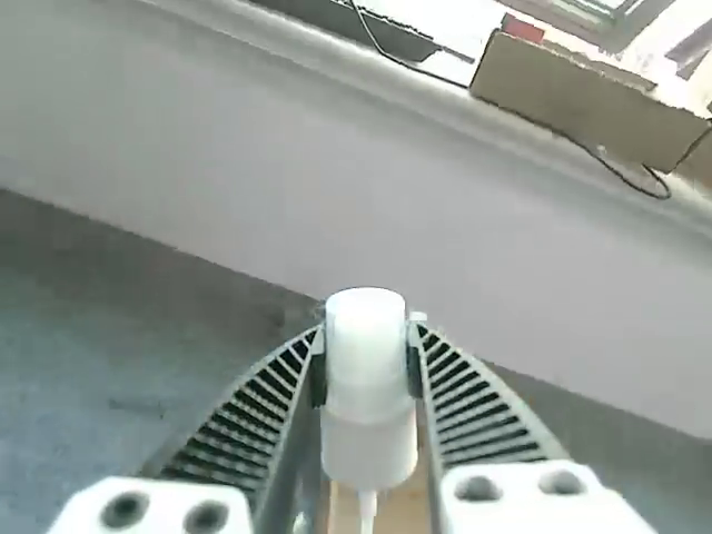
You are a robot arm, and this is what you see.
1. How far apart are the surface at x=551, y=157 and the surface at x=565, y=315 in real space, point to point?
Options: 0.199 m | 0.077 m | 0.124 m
0.199 m
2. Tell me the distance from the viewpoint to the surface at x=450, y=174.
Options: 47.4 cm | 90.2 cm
47.4 cm
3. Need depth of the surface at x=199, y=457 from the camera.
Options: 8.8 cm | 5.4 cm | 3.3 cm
8.8 cm
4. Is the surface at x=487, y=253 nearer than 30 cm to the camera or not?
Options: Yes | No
No
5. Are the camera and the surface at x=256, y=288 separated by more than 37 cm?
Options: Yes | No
Yes
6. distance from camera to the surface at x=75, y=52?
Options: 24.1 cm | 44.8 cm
44.8 cm
